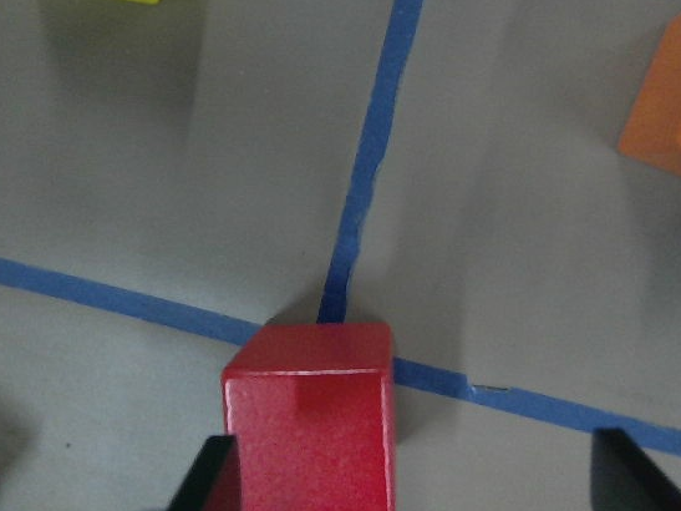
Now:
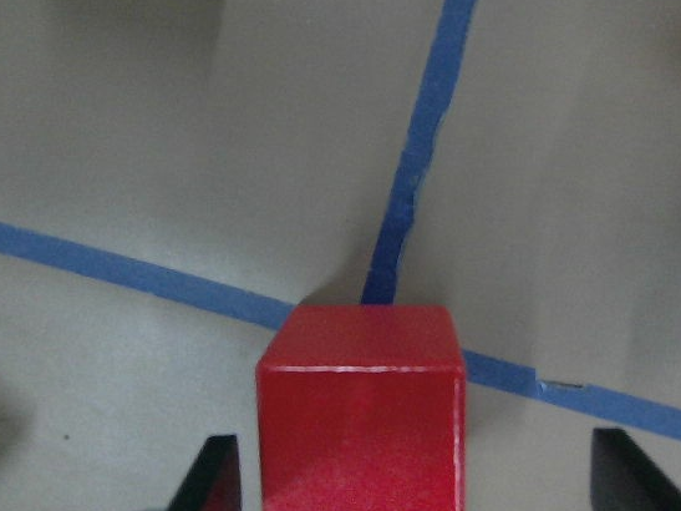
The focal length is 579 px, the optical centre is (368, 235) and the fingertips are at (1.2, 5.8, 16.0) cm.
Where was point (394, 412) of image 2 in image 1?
[335, 407]
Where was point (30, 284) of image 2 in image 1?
[38, 313]
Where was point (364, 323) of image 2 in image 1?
[317, 337]
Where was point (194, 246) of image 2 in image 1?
[176, 277]
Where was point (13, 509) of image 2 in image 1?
out of view
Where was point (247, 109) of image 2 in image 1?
[217, 162]
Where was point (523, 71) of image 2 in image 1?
[443, 127]
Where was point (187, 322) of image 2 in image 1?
[171, 342]
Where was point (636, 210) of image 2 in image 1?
[542, 239]
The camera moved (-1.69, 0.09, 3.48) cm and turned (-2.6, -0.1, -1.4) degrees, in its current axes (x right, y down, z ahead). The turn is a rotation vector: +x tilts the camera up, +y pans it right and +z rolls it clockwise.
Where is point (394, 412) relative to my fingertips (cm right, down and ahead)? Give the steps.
Match in image 1: (335, 407)
Lens distortion: small
Corrected for the turn = (335, 407) rotated by (2.6, 0.1, 1.4) degrees = (333, 378)
Disparity in x = 333 − 394 = -61 px
Pixels from centre = 333 − 368 = -35 px
Depth = (focal length × move right − pixels from centre × move ahead) / disparity = (579 × (-1.69) − (-35) × 3.48) / (-61) = (-978.51 − (-121.8)) / (-61) = -856.71 / (-61) = 14.0 cm
Right of the camera = (x − centre x) × depth / focal length = (394 − 368) × 14.0 / 579 = 0.6 cm
Down from the camera = (y − centre y) × depth / focal length = (412 − 235) × 14.0 / 579 = 4.3 cm
Offset = (right, down, depth) − fingertips = (0.6, 4.3, 14.0) − (1.2, 5.8, 16.0) = (-0.6, -1.5, -2.0) cm
Would the fingertips close on that exact spot? maybe
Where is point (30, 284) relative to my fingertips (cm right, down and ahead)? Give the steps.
Match in image 1: (38, 313)
Lens distortion: small
Corrected for the turn = (38, 313) rotated by (2.6, 0.1, 1.4) degrees = (39, 278)
Disparity in x = 39 − 30 = 9 px, too small to triangulate
Depth ≈ 18.9 cm
Right of the camera = (x − centre x) × depth / focal length = (30 − 368) × 18.9 / 579 = -11.0 cm
Down from the camera = (y − centre y) × depth / focal length = (284 − 235) × 18.9 / 579 = 1.6 cm
Offset = (right, down, depth) − fingertips = (-11.0, 1.6, 18.9) − (1.2, 5.8, 16.0) = (-12.2, -4.2, 2.9) cm
Would the fingertips close on that exact spot? no
